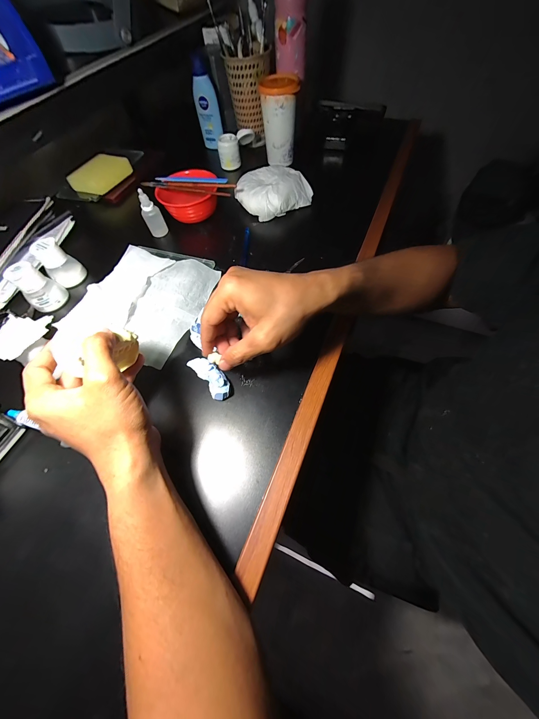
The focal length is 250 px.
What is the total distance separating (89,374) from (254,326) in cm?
14.0

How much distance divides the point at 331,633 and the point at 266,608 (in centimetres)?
20.6

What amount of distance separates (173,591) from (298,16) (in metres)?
0.823

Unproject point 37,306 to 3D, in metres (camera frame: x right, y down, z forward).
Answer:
(-0.347, -0.079, 0.382)

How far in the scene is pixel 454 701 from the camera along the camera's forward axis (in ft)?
2.149

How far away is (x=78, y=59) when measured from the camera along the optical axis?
16.22 inches

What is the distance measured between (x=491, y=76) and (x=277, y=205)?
737 millimetres

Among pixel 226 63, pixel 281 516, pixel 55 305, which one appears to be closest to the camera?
pixel 281 516

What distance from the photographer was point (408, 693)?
672 millimetres

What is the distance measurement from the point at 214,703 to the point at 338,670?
0.874 meters

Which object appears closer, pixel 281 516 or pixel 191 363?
pixel 281 516

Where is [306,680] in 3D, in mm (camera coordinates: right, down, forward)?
(96, 840, 668)

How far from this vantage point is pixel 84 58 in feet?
1.354

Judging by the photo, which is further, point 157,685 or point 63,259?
point 63,259

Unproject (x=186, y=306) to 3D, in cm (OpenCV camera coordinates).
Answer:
(-12.0, -7.6, 36.9)

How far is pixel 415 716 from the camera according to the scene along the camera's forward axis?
638 millimetres

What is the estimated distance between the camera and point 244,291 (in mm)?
231

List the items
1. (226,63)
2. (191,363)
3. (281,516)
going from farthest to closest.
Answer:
(226,63), (191,363), (281,516)

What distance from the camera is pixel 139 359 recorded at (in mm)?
277

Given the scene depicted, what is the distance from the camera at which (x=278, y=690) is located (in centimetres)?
63.3

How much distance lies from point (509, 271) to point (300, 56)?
23.01 inches

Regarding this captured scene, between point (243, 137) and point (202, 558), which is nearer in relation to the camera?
point (202, 558)

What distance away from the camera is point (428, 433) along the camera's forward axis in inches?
12.70
